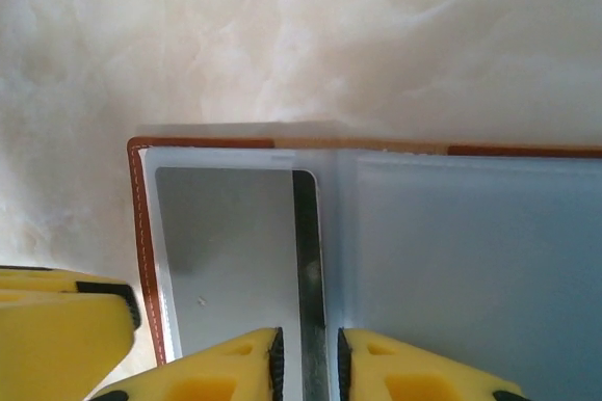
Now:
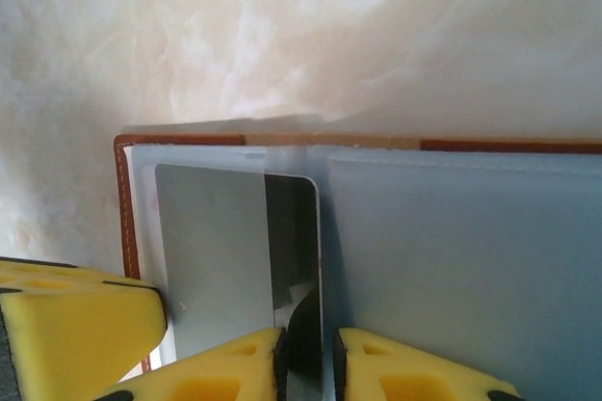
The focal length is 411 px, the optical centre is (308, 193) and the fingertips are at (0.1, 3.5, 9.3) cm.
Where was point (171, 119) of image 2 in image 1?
[199, 124]
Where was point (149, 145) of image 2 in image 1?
[167, 148]
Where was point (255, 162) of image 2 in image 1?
[282, 164]
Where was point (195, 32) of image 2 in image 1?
[231, 41]
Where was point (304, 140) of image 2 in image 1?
[333, 144]
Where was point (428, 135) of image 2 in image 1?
[461, 142]
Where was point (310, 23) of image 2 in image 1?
[352, 36]
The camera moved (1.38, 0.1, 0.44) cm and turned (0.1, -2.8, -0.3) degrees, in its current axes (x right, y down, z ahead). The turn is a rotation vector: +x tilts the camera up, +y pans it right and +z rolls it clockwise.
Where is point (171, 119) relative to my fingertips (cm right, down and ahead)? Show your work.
Match in image 1: (199, 124)
Lens distortion: small
With the camera's turn undone = (199, 124) rotated by (-0.1, 2.8, 0.3) degrees = (221, 125)
Disparity in x = 221 - 171 = 50 px
Pixels from centre = 221 - 308 = -87 px
Depth = (focal length * move right - pixels from centre * move ahead) / disparity = (411 * 1.38 - (-87) * 0.44) / 50 = (567.18 - (-38.28)) / 50 = 605.46 / 50 = 12.1 cm
Right of the camera = (x - centre x) * depth / focal length = (171 - 308) * 12.1 / 411 = -4.0 cm
Down from the camera = (y - centre y) * depth / focal length = (119 - 193) * 12.1 / 411 = -2.2 cm
Offset = (right, down, depth) - fingertips = (-4.0, -2.2, 12.1) - (0.1, 3.5, 9.3) = (-4.1, -5.7, 2.8) cm
Between the fingers? no
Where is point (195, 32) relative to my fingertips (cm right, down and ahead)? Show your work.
Match in image 1: (231, 41)
Lens distortion: small
With the camera's turn undone = (231, 41) rotated by (-0.1, 2.8, 0.3) degrees = (252, 43)
Disparity in x = 252 - 195 = 57 px
Pixels from centre = 252 - 308 = -56 px
Depth = (focal length * move right - pixels from centre * move ahead) / disparity = (411 * 1.38 - (-56) * 0.44) / 57 = (567.18 - (-24.64)) / 57 = 591.82 / 57 = 10.4 cm
Right of the camera = (x - centre x) * depth / focal length = (195 - 308) * 10.4 / 411 = -2.9 cm
Down from the camera = (y - centre y) * depth / focal length = (32 - 193) * 10.4 / 411 = -4.1 cm
Offset = (right, down, depth) - fingertips = (-2.9, -4.1, 10.4) - (0.1, 3.5, 9.3) = (-3.0, -7.6, 1.1) cm
Between the fingers? no
